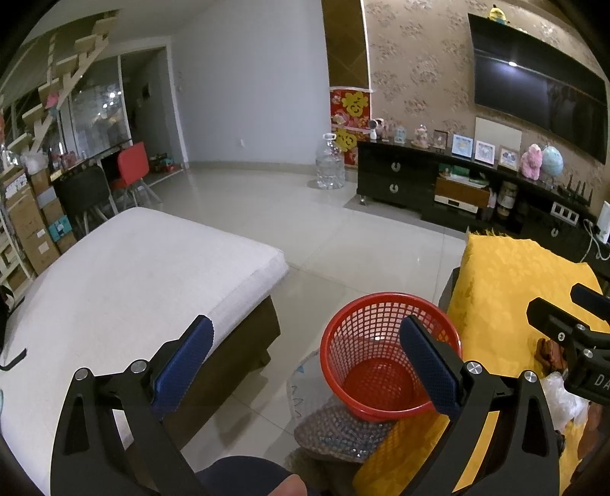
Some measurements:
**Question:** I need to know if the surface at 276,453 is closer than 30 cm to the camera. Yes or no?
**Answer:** No.

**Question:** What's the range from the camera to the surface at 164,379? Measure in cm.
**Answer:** 6.2 cm.

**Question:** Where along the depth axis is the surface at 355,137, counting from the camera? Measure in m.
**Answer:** 1.590 m.

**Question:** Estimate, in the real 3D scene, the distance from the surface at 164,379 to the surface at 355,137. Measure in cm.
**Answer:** 183.0 cm.

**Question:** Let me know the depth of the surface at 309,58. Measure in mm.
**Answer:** 1397 mm.

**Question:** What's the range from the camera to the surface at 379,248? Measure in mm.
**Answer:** 1088 mm.

